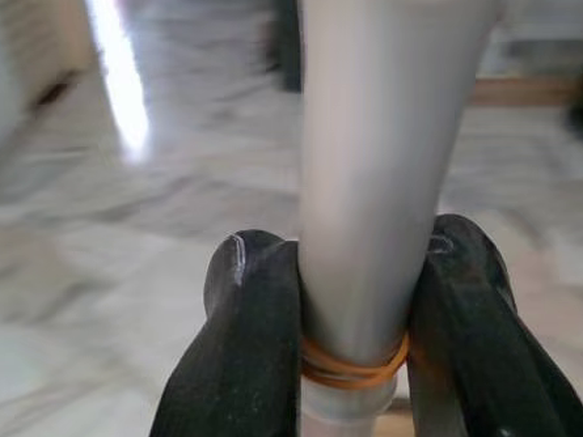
Of point (400, 127) and point (372, 359), the one with the larger depth is point (372, 359).
The range from the camera to point (354, 111) is 0.064 m.
As the crow flies, point (328, 153) to the pale broom handle at (374, 152) is 0.006 m.
The distance between the lens and the pale broom handle at (374, 152) is 0.066 m.
Point (322, 117) has a depth from the camera of 0.068 m.
distance from point (322, 117) to point (354, 111) is roughly 0.005 m
